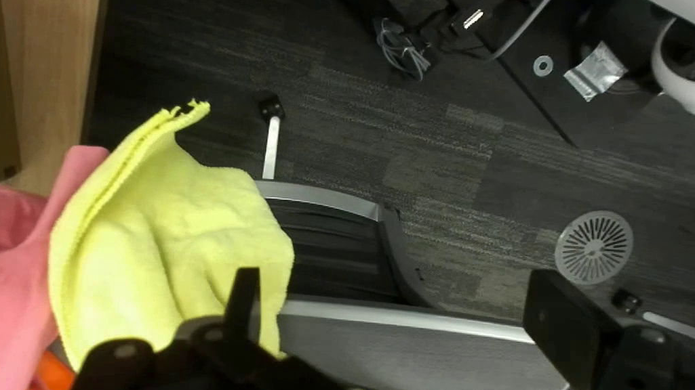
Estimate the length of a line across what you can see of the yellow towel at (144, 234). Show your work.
True size ~ 12.4 cm
Endpoints: (50, 242), (278, 224)
Size in pixels = sqrt((278 - 50)**2 + (242 - 224)**2) = 229 px
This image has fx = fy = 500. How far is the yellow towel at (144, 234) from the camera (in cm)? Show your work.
Distance = focal length * true size / size in pixels = 500 * 12.4 / 229 = 27.1 cm
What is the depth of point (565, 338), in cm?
13.8
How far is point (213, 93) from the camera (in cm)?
126.4
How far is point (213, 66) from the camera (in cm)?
124.2
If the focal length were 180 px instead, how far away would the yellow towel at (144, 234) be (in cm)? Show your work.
Distance = focal length * true size / size in pixels = 180 * 12.4 / 229 = 9.7 cm
